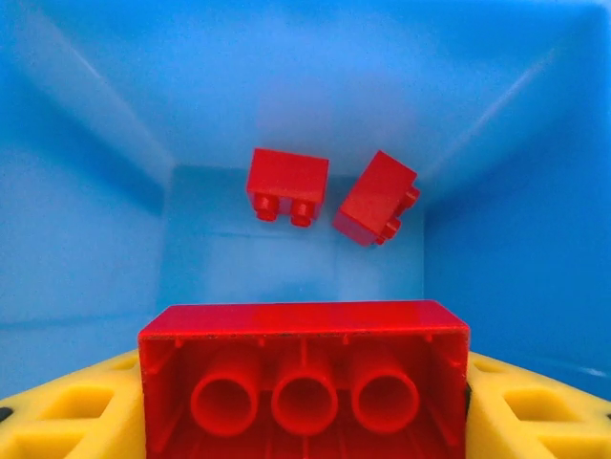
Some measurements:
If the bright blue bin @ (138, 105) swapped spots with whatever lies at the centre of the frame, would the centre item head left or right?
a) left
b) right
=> a) left
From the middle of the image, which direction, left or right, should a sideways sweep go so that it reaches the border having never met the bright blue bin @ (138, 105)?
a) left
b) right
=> b) right
